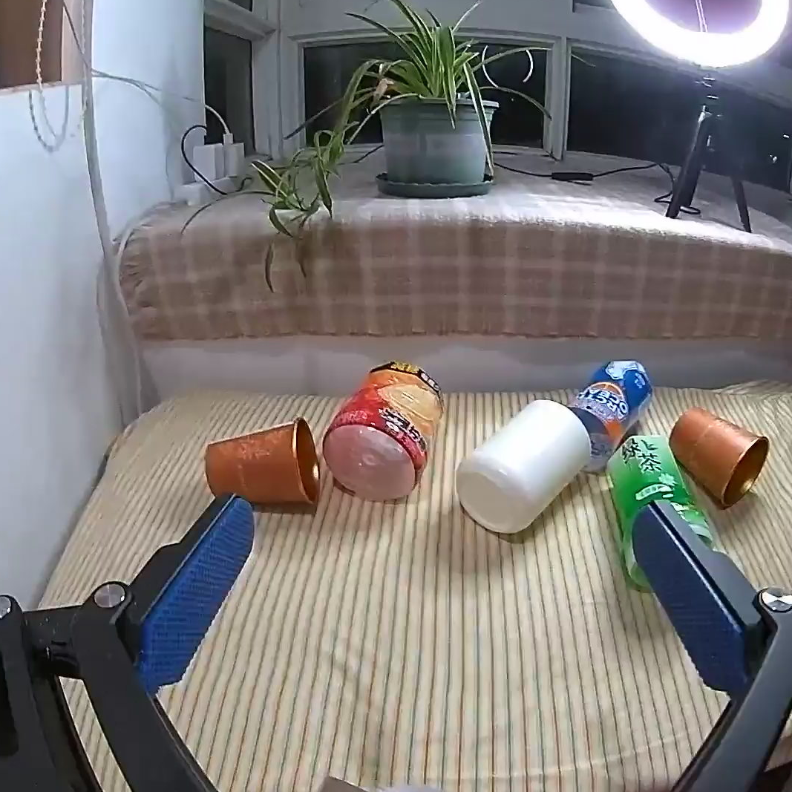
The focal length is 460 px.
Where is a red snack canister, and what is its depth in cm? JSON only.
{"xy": [380, 435], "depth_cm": 33.4}
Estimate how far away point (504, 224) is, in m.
0.430
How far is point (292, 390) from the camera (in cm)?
52.6
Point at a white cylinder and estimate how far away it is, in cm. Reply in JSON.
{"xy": [528, 462], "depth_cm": 31.8}
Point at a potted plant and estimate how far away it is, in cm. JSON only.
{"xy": [437, 117], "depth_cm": 45.4}
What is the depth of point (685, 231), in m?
0.436
